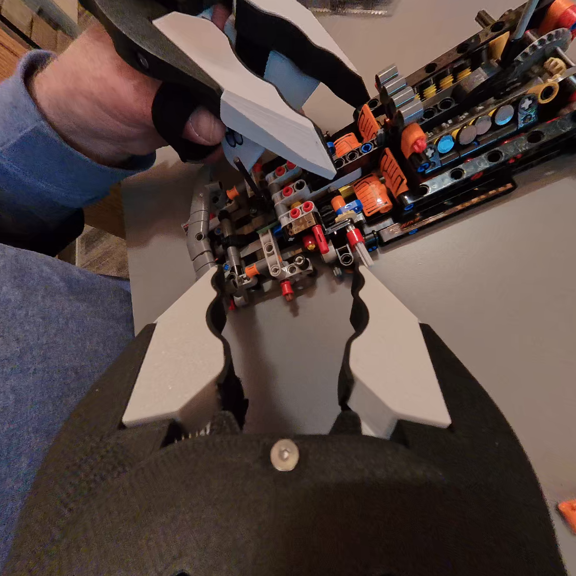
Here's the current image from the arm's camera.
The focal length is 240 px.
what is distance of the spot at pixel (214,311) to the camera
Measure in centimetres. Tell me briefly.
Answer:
Seen from the camera, the spot at pixel (214,311) lies at a depth of 9.7 centimetres.
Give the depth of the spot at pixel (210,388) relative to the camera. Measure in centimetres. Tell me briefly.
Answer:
The camera is separated from the spot at pixel (210,388) by 6.7 centimetres.
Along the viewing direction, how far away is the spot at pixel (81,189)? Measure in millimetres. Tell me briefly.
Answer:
Along the camera's viewing axis, the spot at pixel (81,189) is 221 millimetres out.
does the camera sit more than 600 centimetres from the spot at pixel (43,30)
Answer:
No
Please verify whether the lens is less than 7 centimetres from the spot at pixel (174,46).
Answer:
No
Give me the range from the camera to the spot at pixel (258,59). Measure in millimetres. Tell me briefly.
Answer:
From where the picture was taken, the spot at pixel (258,59) is about 153 millimetres away.
